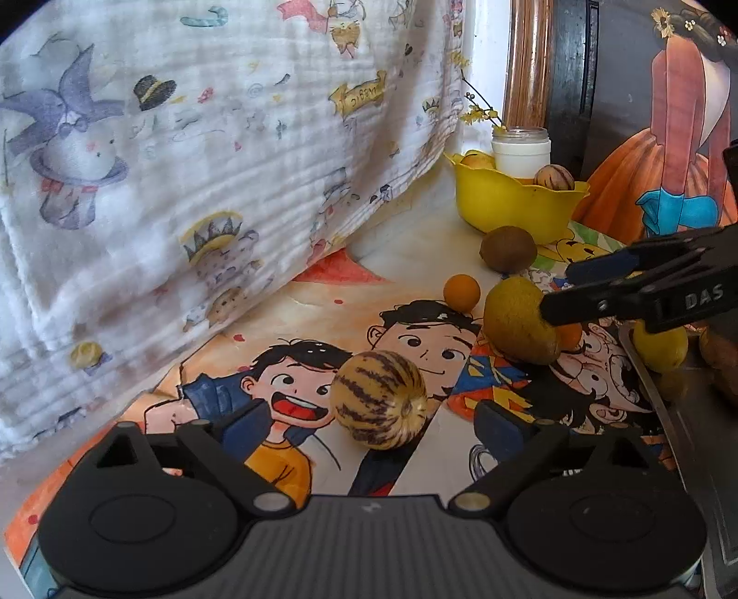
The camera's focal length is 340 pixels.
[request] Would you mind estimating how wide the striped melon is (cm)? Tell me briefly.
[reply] Probably around 5.2 cm.
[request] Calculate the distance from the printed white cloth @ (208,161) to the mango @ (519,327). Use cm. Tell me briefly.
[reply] Roughly 21.2 cm.
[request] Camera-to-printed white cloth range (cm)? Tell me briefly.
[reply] About 12.3 cm from the camera.
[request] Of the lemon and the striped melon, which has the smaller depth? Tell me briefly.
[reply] Looks like the striped melon.
